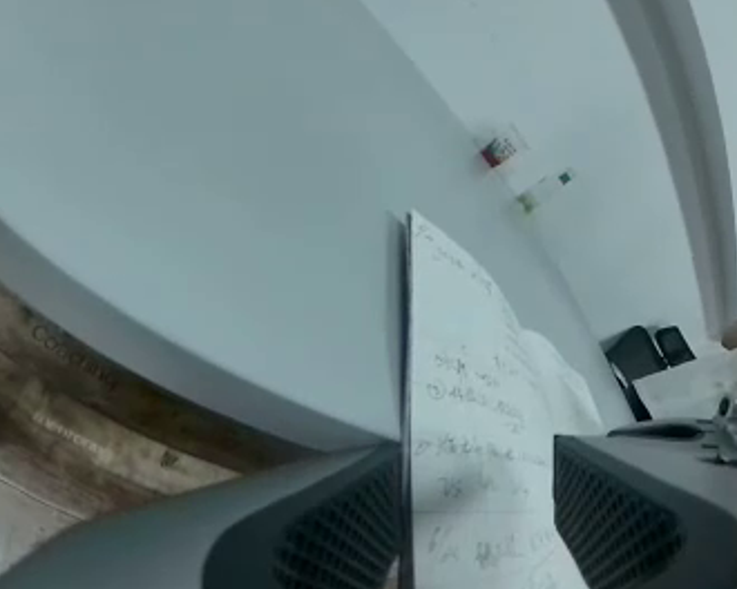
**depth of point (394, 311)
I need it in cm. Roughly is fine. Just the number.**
14

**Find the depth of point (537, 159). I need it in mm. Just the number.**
924

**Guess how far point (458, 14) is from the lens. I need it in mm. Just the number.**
691

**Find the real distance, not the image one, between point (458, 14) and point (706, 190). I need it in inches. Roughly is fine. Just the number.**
45

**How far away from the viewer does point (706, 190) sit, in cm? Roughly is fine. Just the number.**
85

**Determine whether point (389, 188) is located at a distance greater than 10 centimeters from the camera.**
Yes.

